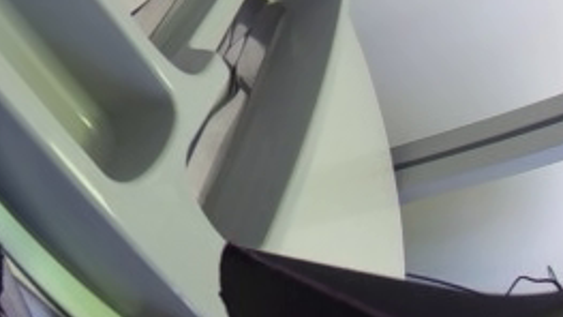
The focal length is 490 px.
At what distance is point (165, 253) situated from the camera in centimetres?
14.8

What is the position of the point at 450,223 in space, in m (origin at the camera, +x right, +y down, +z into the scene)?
(0.364, 0.135, 0.982)

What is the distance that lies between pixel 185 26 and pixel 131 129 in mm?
90

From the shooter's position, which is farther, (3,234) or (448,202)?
(448,202)

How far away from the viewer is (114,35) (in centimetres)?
14.9

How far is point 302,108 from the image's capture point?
0.26 metres

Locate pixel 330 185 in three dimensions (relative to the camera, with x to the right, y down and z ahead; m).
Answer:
(0.039, 0.021, 0.382)

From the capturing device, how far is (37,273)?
14.1 cm

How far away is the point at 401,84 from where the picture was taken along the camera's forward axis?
2.588 feet

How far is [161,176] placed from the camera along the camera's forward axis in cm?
15.2

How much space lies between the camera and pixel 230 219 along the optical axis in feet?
0.69

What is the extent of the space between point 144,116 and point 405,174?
47.4 centimetres

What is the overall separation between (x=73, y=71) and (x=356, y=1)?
0.59 meters

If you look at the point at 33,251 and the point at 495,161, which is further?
the point at 495,161

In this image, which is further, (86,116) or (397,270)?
(397,270)

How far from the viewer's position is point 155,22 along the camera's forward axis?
231mm

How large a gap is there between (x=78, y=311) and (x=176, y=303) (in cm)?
3.5
